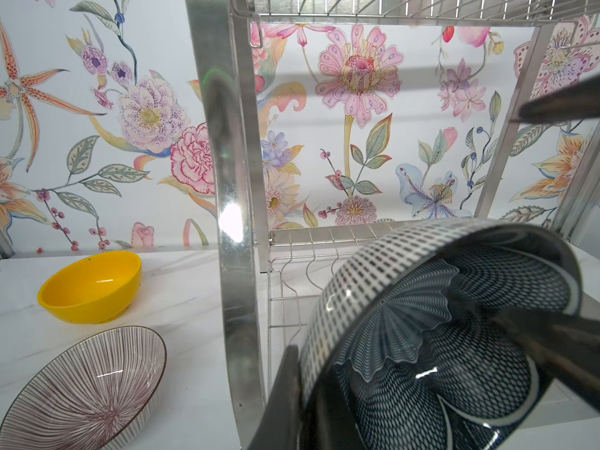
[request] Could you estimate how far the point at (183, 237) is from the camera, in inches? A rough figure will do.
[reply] 22 in
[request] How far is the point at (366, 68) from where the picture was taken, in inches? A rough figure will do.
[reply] 17 in
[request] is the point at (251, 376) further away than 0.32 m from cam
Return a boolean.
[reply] false
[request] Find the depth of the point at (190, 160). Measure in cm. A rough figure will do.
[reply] 48 cm
